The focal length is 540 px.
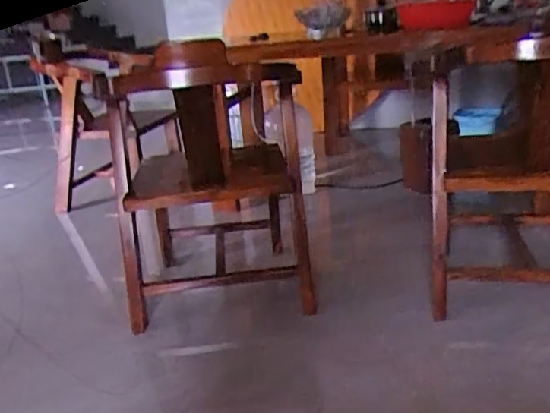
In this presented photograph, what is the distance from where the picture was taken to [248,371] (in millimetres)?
1525

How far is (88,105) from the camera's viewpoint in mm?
2433

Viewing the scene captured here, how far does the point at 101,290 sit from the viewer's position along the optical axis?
258.7cm

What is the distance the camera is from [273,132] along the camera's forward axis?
2.854 meters

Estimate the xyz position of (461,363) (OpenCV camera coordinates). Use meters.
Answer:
(0.486, 0.409, 1.398)

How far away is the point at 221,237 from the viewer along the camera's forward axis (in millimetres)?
2000

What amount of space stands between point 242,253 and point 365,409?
36.72 inches

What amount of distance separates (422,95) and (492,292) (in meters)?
1.239

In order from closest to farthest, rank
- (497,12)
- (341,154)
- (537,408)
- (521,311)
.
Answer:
1. (537,408)
2. (521,311)
3. (497,12)
4. (341,154)

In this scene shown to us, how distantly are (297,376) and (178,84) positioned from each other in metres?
0.835

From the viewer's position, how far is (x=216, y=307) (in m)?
1.654

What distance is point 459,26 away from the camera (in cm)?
231.8

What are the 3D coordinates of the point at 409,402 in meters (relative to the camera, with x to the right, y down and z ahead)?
(0.329, 0.481, 1.315)

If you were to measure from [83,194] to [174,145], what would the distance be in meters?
0.508

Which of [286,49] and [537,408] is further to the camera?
[286,49]

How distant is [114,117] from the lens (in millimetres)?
1600

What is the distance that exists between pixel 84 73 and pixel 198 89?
1.281m

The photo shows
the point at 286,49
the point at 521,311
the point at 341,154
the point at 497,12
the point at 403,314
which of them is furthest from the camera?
the point at 341,154

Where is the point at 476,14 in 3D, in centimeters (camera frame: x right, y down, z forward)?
(81.2, -77.5, 215.9)

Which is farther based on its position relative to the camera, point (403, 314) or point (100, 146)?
point (100, 146)

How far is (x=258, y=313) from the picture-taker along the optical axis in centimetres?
159.3

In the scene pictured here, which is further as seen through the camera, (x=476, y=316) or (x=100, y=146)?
(x=100, y=146)

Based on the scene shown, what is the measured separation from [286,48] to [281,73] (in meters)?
1.256
